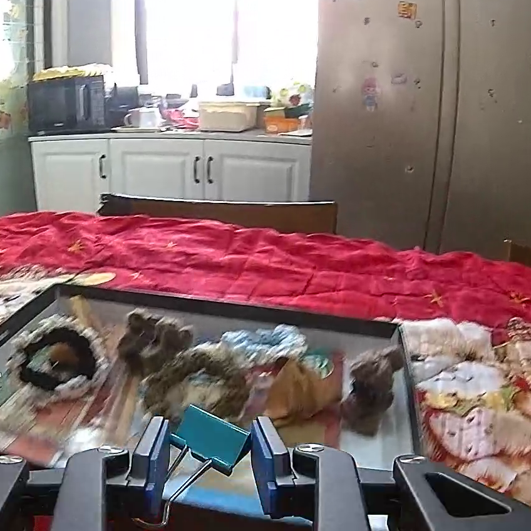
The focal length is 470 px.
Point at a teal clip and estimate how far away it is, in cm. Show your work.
Pixel: (212, 439)
Edges: (179, 423), (243, 456)
Span in the image = sqrt((243 - 179)**2 + (456 - 423)**2) = 72 px
Real span ~ 2.1 cm
Distance from the camera = focal length * real span / span in the image = 470 * 2.1 / 72 = 13.7 cm
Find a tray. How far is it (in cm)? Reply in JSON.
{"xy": [344, 337], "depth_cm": 38.2}
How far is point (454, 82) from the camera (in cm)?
113.7
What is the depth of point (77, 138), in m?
1.987
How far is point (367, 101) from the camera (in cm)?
125.6
